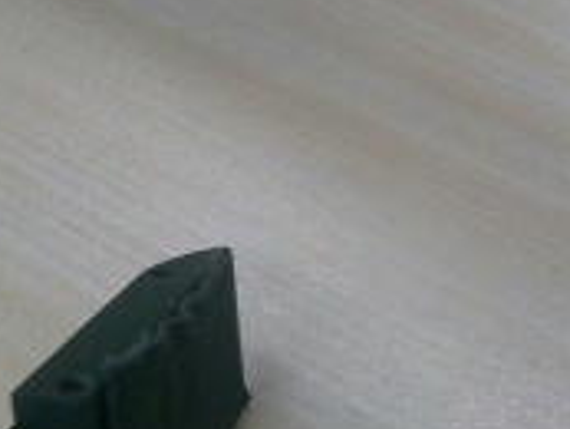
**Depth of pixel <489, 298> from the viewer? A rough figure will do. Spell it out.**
eleven centimetres

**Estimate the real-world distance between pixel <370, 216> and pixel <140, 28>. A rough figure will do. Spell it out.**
six centimetres

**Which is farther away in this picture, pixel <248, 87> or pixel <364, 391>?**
pixel <248, 87>

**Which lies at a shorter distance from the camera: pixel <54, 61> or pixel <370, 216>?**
pixel <370, 216>

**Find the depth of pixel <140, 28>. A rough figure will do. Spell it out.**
fifteen centimetres

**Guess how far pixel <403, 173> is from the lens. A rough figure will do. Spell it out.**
twelve centimetres

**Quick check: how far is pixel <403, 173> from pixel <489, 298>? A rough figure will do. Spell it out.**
three centimetres

